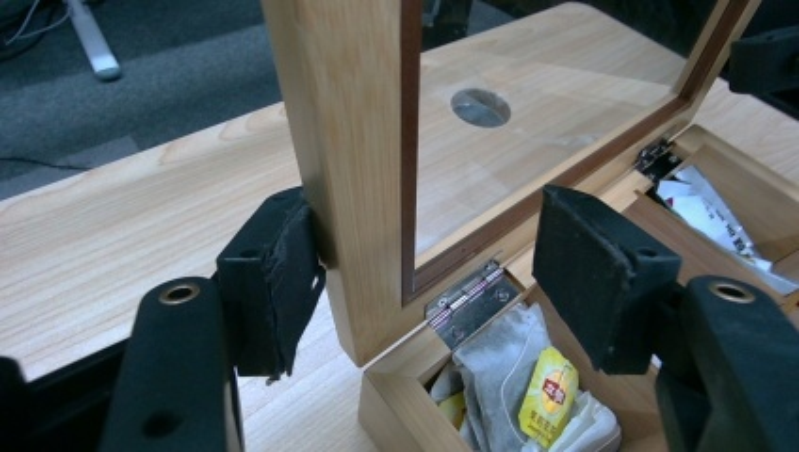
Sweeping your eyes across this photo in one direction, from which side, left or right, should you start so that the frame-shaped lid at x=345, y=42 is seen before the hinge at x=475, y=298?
Left.
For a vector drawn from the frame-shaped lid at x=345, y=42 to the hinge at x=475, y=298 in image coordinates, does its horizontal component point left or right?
Right.
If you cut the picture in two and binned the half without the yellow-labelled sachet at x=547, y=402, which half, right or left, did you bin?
Left.
